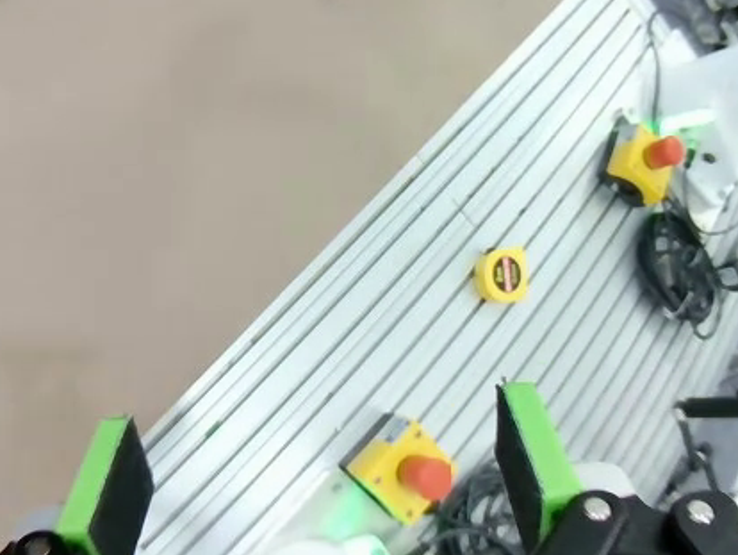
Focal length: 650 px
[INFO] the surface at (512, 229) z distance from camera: 72.5 cm
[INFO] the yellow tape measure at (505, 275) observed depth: 68.9 cm
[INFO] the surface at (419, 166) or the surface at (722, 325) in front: The surface at (419, 166)
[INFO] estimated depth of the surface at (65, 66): 39.3 cm
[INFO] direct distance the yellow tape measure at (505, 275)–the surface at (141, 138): 41.7 cm
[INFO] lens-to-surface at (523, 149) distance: 74.1 cm
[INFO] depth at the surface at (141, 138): 41.6 cm
